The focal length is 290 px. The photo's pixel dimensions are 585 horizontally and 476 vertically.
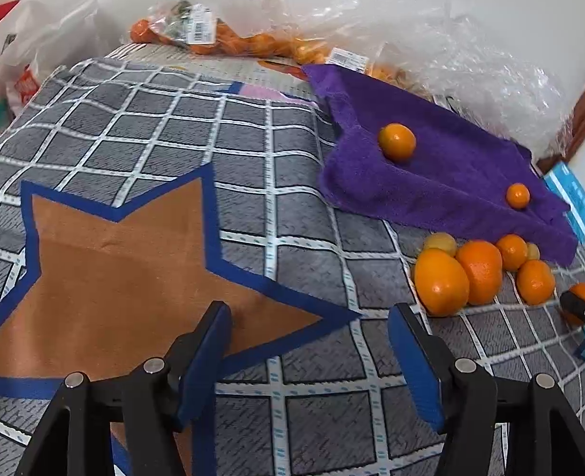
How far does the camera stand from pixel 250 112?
236mm

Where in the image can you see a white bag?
[44, 34]

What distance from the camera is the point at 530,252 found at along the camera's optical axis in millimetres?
201

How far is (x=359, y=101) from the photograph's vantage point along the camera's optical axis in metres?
0.292

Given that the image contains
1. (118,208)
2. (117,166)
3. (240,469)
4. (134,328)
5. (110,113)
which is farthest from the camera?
(110,113)

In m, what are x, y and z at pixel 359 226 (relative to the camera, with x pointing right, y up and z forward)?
(0.042, 0.007, 0.183)

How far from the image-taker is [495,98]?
345 mm

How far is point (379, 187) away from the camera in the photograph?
17.3 centimetres

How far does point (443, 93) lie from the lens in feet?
1.173

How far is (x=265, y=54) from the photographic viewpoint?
351 millimetres

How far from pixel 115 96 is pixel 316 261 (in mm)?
219

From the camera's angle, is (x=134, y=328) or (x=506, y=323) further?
(x=506, y=323)

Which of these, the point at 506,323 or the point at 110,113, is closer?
the point at 506,323

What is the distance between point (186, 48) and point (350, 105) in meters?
0.248

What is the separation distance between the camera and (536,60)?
380 millimetres

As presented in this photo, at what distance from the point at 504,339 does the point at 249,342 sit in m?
0.165

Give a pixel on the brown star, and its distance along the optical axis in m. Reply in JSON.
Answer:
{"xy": [125, 278], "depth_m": 0.115}

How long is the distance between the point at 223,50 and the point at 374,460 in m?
0.422

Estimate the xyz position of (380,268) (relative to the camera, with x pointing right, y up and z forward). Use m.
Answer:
(0.051, -0.018, 0.164)
